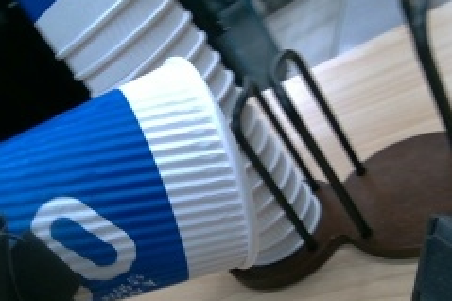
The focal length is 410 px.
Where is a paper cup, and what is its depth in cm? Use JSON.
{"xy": [120, 180], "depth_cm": 11.2}
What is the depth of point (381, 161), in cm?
31.0
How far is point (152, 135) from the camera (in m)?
0.113
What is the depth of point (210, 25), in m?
1.521
